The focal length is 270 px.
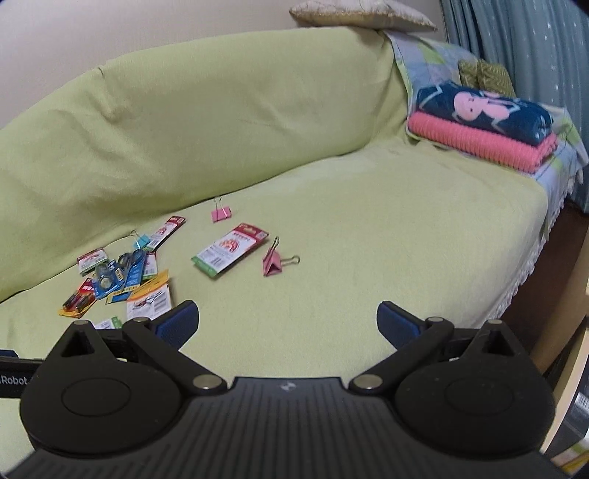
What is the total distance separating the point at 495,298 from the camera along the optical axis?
12.81 inches

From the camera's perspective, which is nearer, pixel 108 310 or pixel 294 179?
pixel 108 310

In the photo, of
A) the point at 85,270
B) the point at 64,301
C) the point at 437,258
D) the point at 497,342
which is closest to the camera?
the point at 497,342

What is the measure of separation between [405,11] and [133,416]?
1210 mm

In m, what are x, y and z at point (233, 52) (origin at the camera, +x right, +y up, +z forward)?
(-0.148, 0.497, 0.624)

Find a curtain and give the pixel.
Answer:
(533, 48)

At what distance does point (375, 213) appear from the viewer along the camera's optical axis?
1.619 ft

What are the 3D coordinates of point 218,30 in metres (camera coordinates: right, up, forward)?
(-0.257, 0.756, 0.796)

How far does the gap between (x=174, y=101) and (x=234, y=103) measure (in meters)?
0.159

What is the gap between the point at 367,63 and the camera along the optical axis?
0.785 meters

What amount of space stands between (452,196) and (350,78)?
53.3cm

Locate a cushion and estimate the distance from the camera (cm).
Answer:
[361,14], 69.4 cm

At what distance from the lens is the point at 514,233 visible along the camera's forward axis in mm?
370

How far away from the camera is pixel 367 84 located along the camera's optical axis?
0.809m

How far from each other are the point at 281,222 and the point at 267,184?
220 mm

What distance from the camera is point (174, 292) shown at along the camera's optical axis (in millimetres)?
412

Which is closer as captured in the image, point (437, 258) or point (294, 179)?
point (437, 258)

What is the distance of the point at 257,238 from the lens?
0.451 meters

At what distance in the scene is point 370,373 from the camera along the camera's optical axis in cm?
6.1

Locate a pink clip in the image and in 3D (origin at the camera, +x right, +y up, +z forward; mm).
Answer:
(274, 259), at (-19, -35, 404)
